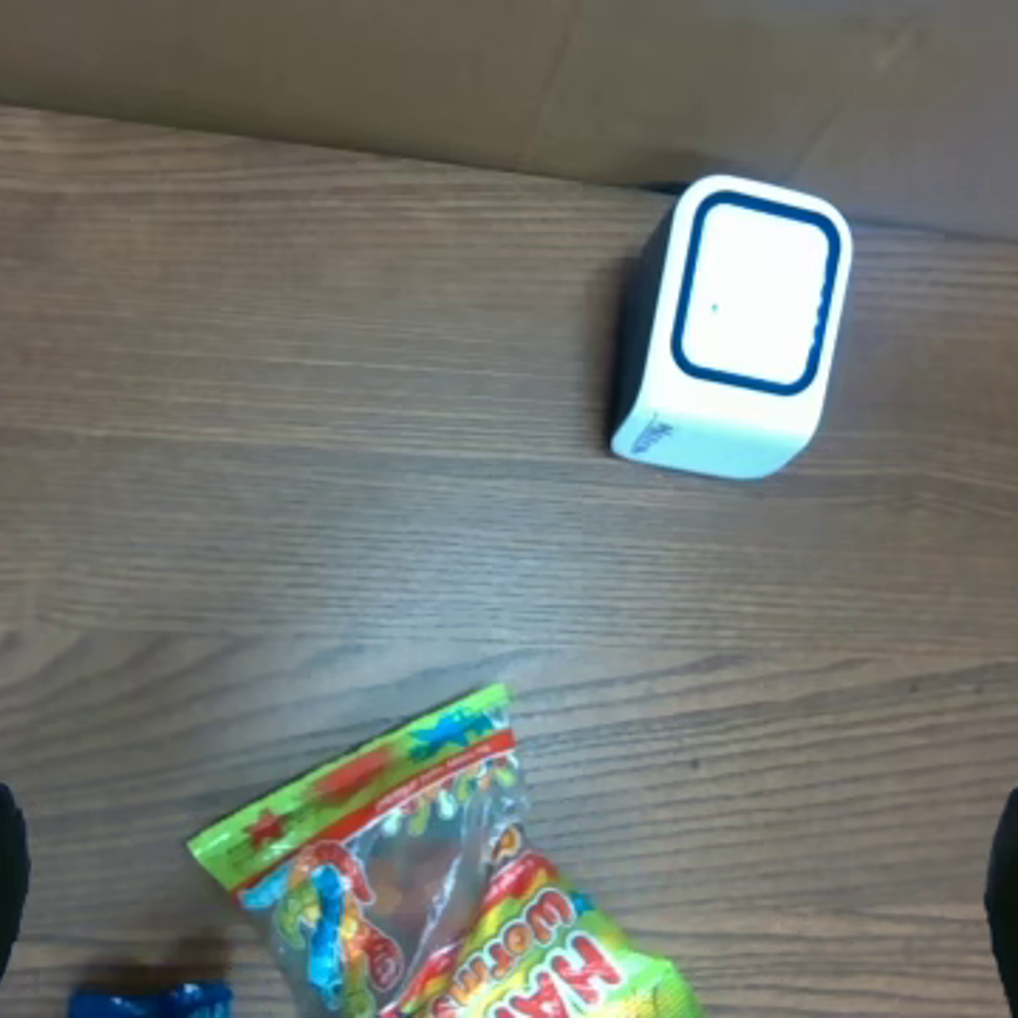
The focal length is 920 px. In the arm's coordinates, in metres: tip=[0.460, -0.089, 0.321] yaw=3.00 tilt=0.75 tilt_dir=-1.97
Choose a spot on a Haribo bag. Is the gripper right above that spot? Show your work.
Haribo bag: at (425, 920)
Spot straight below the gripper: (319, 780)
Gap right in the image ~ 0.043 m
Gap up in the image ~ -0.052 m
Image right, in the arm's axes = (cos(yaw), sin(yaw)) = (cos(3.00), sin(3.00)) = (-0.990, 0.141)
Image up, in the arm's axes = (-sin(yaw), cos(yaw)) = (-0.141, -0.990)
Move = gap right * image right + gap up * image up = 0.043 * (-0.990, 0.141) + (-0.052) * (-0.141, -0.990) = (-0.035, 0.058) m
New position = tip + move = (0.460, -0.089) + (-0.035, 0.058) = (0.425, -0.031) m
Distance to move = sqrt((-0.035)**2 + 0.058**2) = 0.068 m
Lined up (within 0.02 m)? 0.068 >= 0.02, so no
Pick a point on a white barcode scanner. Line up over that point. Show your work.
White barcode scanner: at (733, 301)
Spot straight below the gripper: (319, 780)
Gap right in the image ~ 0.170 m
Gap up in the image ~ 0.210 m
Image right, in the arm's axes = (cos(yaw), sin(yaw)) = (cos(3.00), sin(3.00)) = (-0.990, 0.141)
Image up, in the arm's axes = (-sin(yaw), cos(yaw)) = (-0.141, -0.990)
Move = gap right * image right + gap up * image up = 0.170 * (-0.990, 0.141) + 0.210 * (-0.141, -0.990) = (-0.198, -0.184) m
New position = tip + move = (0.460, -0.089) + (-0.198, -0.184) = (0.262, -0.273) m
Distance to move = sqrt((-0.198)**2 + (-0.184)**2) = 0.270 m
Lined up to begin with (within 0.02 m)? 0.270 >= 0.02, so no
